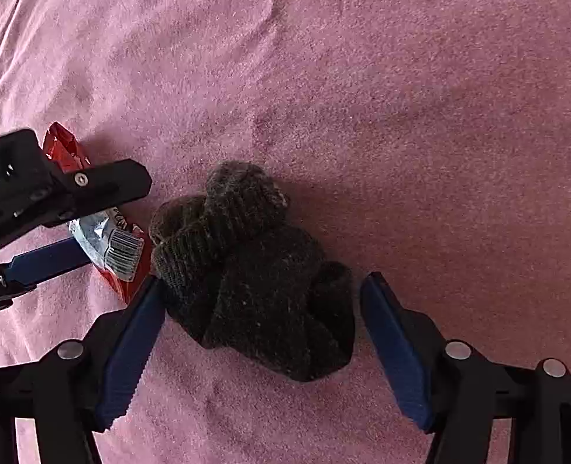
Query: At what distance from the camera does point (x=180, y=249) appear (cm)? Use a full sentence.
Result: Looking through the camera, point (x=180, y=249) is about 10.3 centimeters away.
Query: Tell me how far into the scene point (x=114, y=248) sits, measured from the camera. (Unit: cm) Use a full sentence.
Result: The distance between the lens and point (x=114, y=248) is 14.6 centimeters.
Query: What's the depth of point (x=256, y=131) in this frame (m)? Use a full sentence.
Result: From where the picture was taken, point (x=256, y=131) is about 0.141 meters away.
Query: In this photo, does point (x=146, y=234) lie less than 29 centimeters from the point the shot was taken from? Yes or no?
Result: Yes
